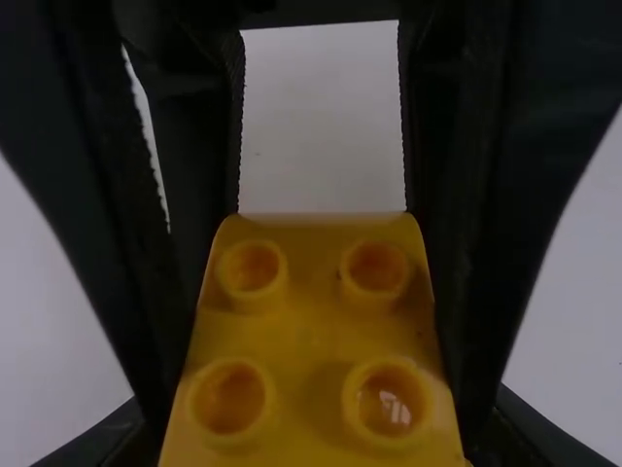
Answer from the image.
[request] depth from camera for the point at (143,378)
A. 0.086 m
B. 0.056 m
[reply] B
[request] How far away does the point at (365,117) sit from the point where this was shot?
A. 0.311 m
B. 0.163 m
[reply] B
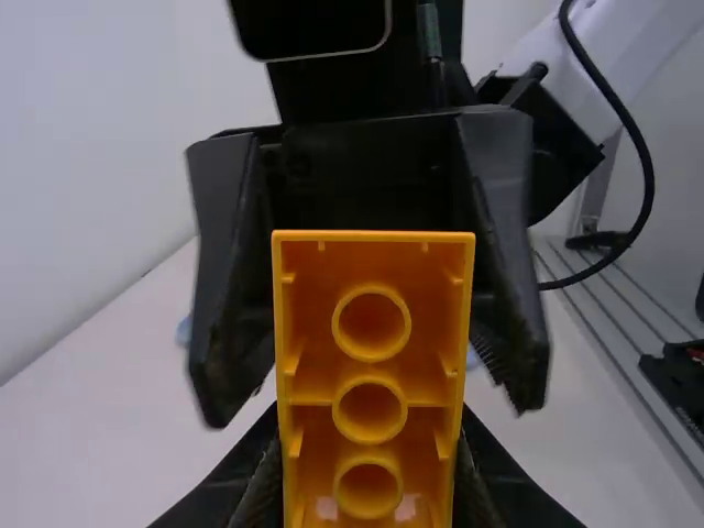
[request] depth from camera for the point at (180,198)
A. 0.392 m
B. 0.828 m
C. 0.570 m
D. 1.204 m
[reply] B
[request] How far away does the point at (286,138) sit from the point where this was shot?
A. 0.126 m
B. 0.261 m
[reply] A
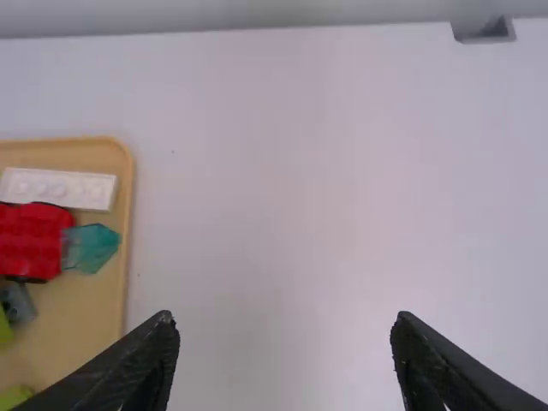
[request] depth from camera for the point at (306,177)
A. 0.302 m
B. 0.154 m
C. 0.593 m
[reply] A
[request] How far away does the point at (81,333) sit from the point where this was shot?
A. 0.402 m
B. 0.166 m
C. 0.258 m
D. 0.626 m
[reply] C
